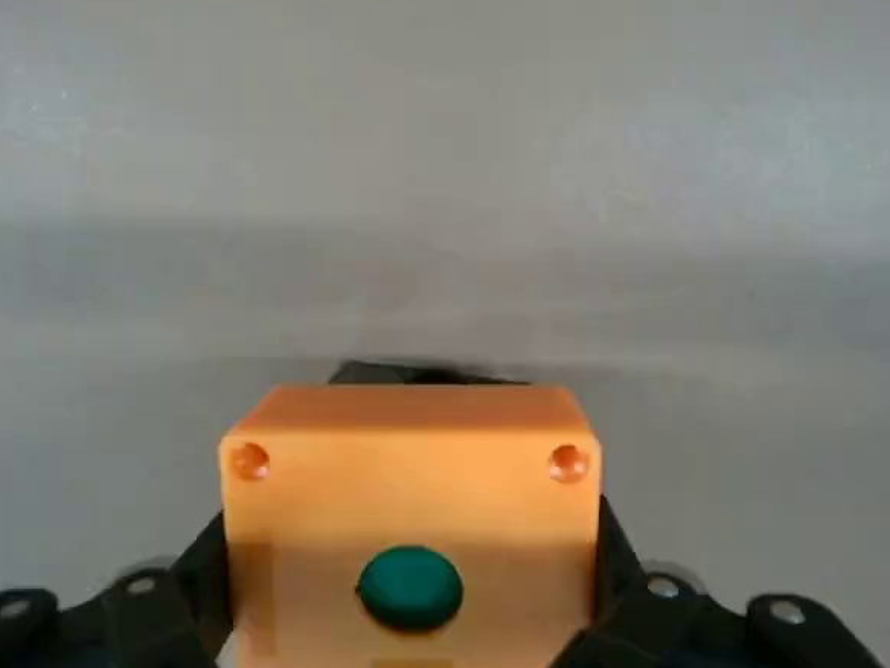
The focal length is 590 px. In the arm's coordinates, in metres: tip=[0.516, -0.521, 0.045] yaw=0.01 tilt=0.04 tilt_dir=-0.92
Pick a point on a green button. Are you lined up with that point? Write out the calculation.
Green button: pixel (409, 583)
Spot straight below the gripper: (423, 508)
Offset right in the image ≈ -0.002 m
Offset up in the image ≈ 0.002 m
Image right, in the arm's axes = (cos(yaw), sin(yaw)) = (cos(0.01), sin(0.01)) = (1.000, 0.010)
Image up, in the arm's axes = (-sin(yaw), cos(yaw)) = (-0.010, 1.000)
Move = offset right × image right + offset up × image up = -0.002 × (1.000, 0.010) + 0.002 × (-0.010, 1.000) = (-0.002, 0.002) m
Goal = tip + move = (0.516, -0.521) + (-0.002, 0.002) = (0.514, -0.519) m
Length of the move = √((-0.002)² + 0.002²) = 0.003 m
Lined up (within 0.02 m)? 0.003 < 0.02, so yes
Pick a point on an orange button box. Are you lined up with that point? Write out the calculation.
Orange button box: pixel (409, 491)
Spot straight below the gripper: (423, 508)
Offset right in the image ≈ -0.001 m
Offset up in the image ≈ 0.022 m
Image right, in the arm's axes = (cos(yaw), sin(yaw)) = (cos(0.01), sin(0.01)) = (1.000, 0.010)
Image up, in the arm's axes = (-sin(yaw), cos(yaw)) = (-0.010, 1.000)
Move = offset right × image right + offset up × image up = -0.001 × (1.000, 0.010) + 0.022 × (-0.010, 1.000) = (-0.001, 0.022) m
Goal = tip + move = (0.516, -0.521) + (-0.001, 0.022) = (0.515, -0.499) m
Length of the move = √((-0.001)² + 0.022²) = 0.022 m
Lined up (within 0.02 m)? 0.022 ≥ 0.02, so no
